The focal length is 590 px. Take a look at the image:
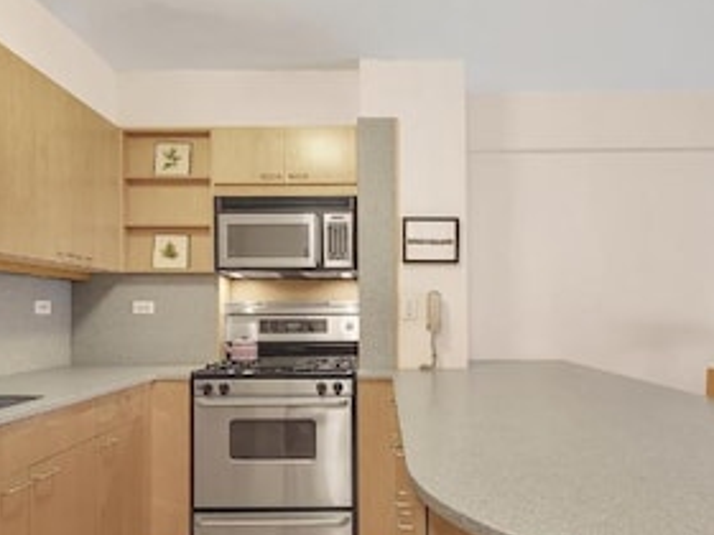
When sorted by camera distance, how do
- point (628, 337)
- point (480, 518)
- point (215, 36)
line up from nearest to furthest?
point (480, 518) < point (215, 36) < point (628, 337)

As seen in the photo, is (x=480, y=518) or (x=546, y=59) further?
(x=546, y=59)

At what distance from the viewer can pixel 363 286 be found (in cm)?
323

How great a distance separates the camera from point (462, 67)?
3294 millimetres

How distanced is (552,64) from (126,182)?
2480 mm

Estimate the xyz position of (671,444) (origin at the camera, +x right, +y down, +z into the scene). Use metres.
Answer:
(0.64, 0.37, 1.15)

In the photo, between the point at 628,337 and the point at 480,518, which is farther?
the point at 628,337

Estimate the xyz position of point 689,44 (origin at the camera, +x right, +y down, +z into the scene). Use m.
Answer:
(1.70, -1.11, 3.09)

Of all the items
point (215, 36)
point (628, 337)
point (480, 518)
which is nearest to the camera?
point (480, 518)

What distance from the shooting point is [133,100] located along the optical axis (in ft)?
11.5

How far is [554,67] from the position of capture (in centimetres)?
339

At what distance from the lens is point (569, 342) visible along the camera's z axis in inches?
143

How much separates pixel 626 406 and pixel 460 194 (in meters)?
1.75

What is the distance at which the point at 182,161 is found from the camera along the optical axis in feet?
11.4

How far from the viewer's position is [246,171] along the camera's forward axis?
3.37m

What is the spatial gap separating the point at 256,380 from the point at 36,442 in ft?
3.60

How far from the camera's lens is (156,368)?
10.8 feet

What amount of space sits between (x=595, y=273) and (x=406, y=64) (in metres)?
1.71

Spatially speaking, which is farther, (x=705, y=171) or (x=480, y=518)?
(x=705, y=171)

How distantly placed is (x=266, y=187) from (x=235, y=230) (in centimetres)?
30

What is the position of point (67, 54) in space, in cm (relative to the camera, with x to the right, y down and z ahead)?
(-139, -100, 305)

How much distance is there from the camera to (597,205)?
3714 millimetres

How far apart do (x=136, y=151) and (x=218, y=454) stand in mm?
1804
